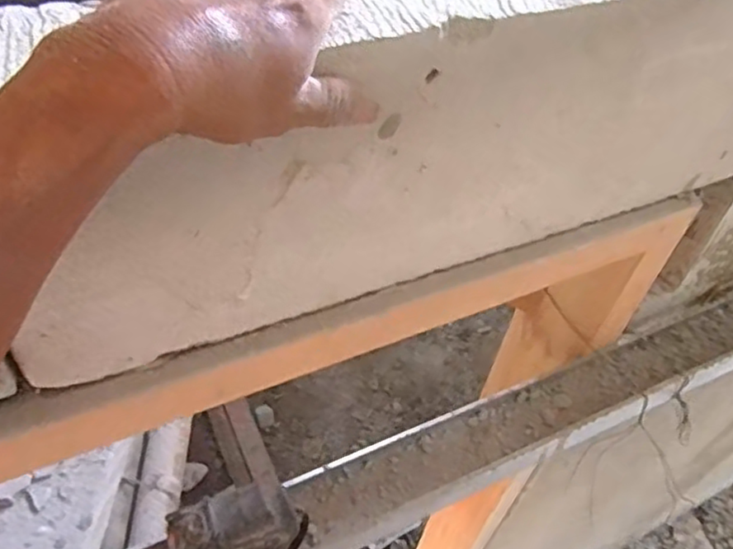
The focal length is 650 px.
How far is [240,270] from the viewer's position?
1.230 feet

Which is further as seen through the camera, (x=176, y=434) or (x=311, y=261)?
(x=176, y=434)

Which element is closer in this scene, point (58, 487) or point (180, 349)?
point (180, 349)

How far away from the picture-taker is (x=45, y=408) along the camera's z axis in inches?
15.04

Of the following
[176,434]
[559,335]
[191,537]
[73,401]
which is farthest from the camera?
[176,434]

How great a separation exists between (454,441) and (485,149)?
1.148 feet

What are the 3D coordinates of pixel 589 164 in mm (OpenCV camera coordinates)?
(159, -79, 453)

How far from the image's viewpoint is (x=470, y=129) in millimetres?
372

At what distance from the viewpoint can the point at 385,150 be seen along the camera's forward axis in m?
0.355

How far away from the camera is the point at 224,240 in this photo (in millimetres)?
351

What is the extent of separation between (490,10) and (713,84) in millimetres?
221

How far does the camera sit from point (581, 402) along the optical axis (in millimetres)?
686

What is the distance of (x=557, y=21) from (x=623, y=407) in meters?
0.439

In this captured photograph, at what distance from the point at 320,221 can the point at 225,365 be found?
117mm

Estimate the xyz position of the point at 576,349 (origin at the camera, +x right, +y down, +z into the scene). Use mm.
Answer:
(226, 80, 689)

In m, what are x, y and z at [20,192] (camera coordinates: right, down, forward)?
(-0.111, -0.027, 0.211)

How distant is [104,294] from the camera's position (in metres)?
0.344

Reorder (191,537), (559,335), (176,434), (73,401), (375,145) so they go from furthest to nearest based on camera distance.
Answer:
(176,434)
(559,335)
(191,537)
(73,401)
(375,145)

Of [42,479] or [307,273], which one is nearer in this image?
[307,273]

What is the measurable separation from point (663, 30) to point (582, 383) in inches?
16.40

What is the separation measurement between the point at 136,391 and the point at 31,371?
0.198ft

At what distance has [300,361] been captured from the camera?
0.447m

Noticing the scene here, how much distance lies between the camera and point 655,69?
0.404 m
